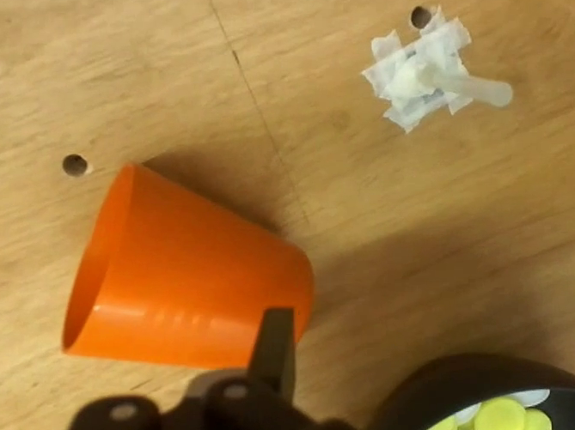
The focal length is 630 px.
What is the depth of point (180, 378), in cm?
31.3
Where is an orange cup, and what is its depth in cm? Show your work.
Position in the image: (185, 271)
Edge pixels: (167, 363), (225, 210)
Size in the image = sqrt((225 - 167)^2 + (363 - 210)^2) = 164 px
Real size ≈ 6.0 cm
Depth = focal length * real size / size in the image = 630 * 6.0 / 164 = 23.0 cm
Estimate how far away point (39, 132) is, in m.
0.26
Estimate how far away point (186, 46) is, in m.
0.26
